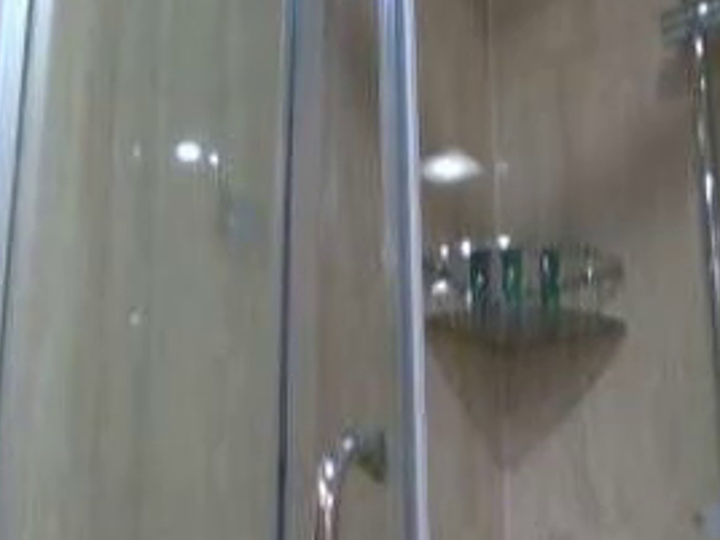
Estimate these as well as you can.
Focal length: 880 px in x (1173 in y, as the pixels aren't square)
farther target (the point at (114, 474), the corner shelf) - The corner shelf
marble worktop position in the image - Not in the image
